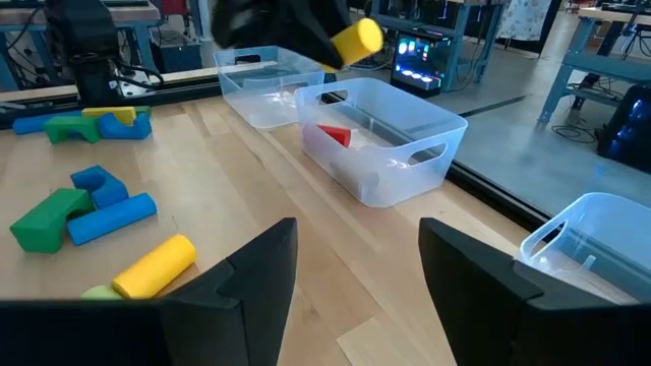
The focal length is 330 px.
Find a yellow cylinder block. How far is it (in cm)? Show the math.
Pixel: (157, 268)
Edge pixels: (145, 256), (166, 285)
Apparent size = √((166 − 145)² + (285 − 256)²) = 36 px
Actual size ≈ 2.9 cm
Distance from the camera = focal length × actual size / apparent size = 330 × 2.9 / 36 = 26.6 cm
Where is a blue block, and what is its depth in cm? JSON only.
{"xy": [105, 220], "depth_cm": 32.2}
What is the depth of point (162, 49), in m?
2.114
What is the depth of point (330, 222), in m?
0.353
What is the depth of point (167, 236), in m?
0.326
